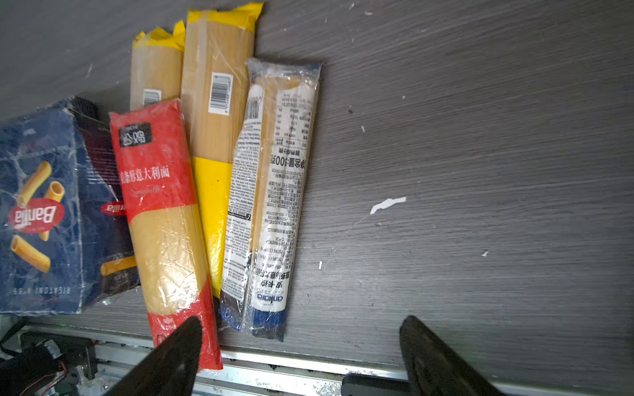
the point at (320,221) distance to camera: 0.235 metres
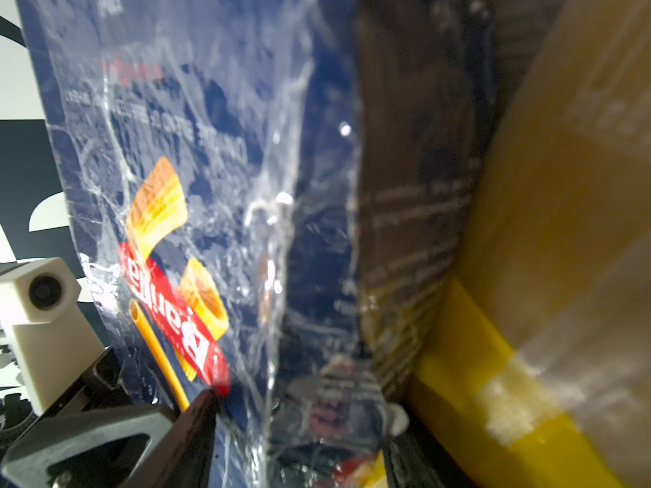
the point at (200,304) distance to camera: 0.075 metres
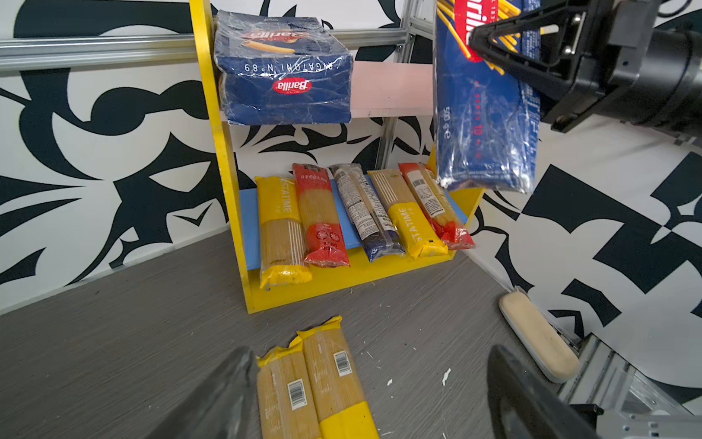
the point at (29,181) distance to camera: 0.513 metres
